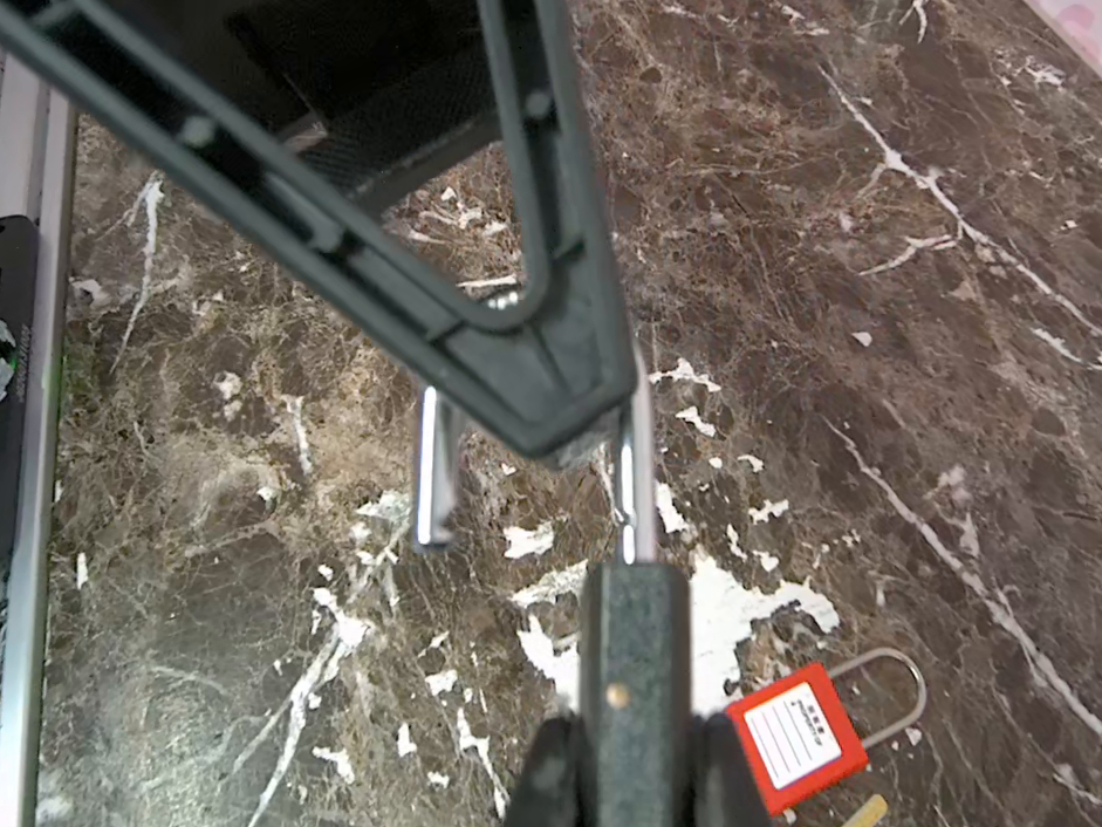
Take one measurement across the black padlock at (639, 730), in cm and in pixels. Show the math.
True size ≈ 1.1 cm
Edge pixels: (584, 730), (689, 730)
Apparent size = 689 - 584 = 105 px
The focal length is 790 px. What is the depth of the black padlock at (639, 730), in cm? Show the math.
Distance = focal length × true size / apparent size = 790 × 1.1 / 105 = 8.3 cm
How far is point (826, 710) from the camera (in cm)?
31.5
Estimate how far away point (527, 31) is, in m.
0.09
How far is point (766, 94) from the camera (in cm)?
55.9
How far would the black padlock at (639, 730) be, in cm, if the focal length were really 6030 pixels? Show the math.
Distance = focal length × true size / apparent size = 6030 × 1.1 / 105 = 63.2 cm
